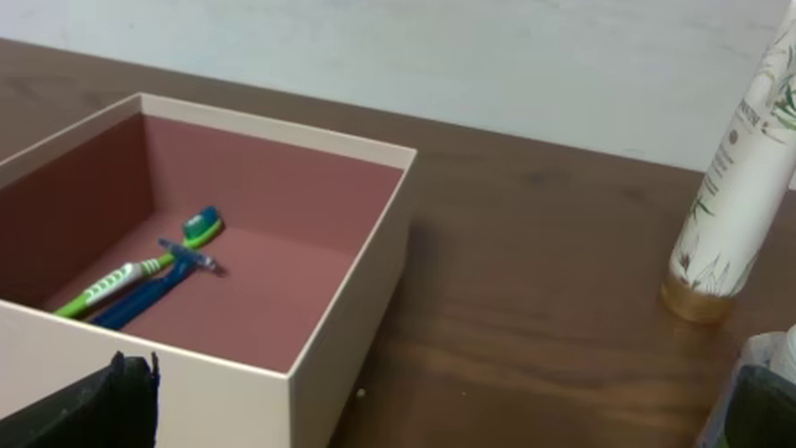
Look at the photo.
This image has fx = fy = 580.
Measured sideways from the fingers, the position of the toothbrush at (x=203, y=226) is 15.9 centimeters left.
The forward distance from the fingertips along the approach axis to the toothbrush at (x=203, y=226) is 27.1 centimeters.
